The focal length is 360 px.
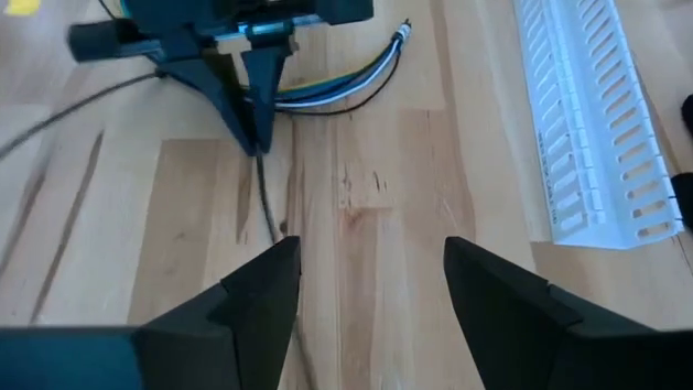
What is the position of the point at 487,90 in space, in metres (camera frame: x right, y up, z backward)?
(0.115, 0.085, -0.294)

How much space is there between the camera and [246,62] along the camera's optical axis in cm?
22.6

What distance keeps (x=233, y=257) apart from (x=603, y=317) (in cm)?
20.9

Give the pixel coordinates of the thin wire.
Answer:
(266, 207)

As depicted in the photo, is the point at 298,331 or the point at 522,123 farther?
the point at 522,123

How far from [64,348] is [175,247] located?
8.54 inches

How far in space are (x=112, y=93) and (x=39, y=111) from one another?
5.5cm

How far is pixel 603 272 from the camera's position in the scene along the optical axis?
23.8cm

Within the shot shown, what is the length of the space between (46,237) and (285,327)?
23.6cm

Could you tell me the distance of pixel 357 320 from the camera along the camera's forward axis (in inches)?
8.67

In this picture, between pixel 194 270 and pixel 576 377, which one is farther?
pixel 194 270

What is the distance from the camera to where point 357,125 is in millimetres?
276

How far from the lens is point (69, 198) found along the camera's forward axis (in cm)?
24.5

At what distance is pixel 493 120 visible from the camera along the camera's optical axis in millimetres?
282

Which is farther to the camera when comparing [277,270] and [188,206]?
[188,206]

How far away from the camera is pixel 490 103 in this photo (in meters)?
0.289

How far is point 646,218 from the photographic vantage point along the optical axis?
215 millimetres

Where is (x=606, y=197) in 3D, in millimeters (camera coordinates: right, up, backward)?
(166, -2, -229)
